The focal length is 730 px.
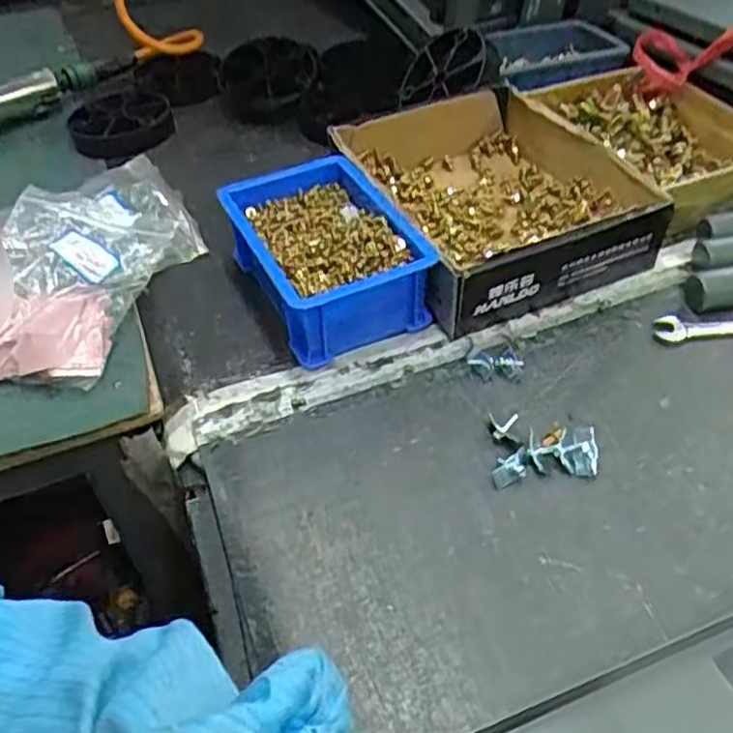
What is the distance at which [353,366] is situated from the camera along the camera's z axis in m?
0.44

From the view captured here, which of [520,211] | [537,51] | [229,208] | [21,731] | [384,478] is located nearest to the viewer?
[21,731]

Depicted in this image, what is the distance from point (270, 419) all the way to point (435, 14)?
0.46 meters

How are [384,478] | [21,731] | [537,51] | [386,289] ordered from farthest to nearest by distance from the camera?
[537,51] → [386,289] → [384,478] → [21,731]

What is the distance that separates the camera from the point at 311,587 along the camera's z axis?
33.8 centimetres

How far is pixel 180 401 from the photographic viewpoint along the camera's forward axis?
0.43 metres

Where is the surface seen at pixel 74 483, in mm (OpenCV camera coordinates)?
(-191, 76, 475)

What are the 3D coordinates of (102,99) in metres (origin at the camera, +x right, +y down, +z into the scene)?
(-0.213, -0.216, 0.586)

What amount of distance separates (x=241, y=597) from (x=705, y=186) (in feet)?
1.47

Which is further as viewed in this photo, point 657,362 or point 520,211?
point 520,211

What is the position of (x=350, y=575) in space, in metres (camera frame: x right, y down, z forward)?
(-0.007, 0.098, 0.341)

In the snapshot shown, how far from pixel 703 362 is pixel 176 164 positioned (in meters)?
0.43

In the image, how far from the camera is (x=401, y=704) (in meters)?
0.30

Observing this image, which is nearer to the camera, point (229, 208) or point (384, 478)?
point (384, 478)

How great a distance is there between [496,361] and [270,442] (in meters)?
0.14

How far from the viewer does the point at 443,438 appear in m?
0.41

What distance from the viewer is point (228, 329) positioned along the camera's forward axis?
1.519 feet

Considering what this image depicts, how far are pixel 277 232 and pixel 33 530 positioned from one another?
0.860 feet

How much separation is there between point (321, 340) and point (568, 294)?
17.4 cm

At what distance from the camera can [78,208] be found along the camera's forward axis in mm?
489

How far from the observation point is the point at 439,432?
40.8 centimetres

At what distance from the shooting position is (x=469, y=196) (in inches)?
22.22
